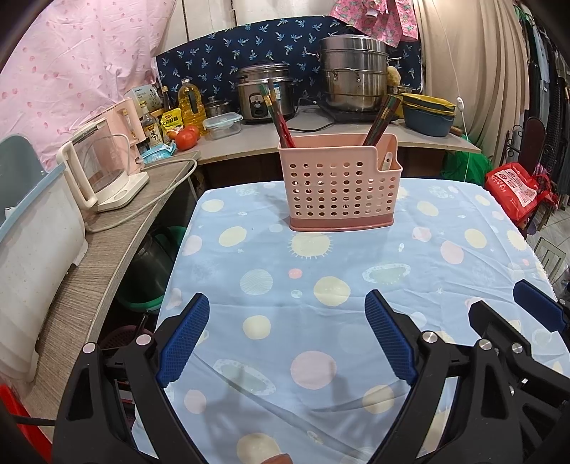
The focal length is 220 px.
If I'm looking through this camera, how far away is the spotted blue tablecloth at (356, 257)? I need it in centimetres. 31.6 cm
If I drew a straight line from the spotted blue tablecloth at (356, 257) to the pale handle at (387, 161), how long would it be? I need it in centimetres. 17.6 cm
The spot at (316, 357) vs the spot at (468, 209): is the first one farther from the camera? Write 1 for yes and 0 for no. 0
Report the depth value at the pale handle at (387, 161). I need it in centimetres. 33.7 cm
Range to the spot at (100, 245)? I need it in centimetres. 31.8 cm
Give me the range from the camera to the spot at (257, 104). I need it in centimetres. 78.2 cm
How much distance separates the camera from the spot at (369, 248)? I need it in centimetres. 32.5 cm
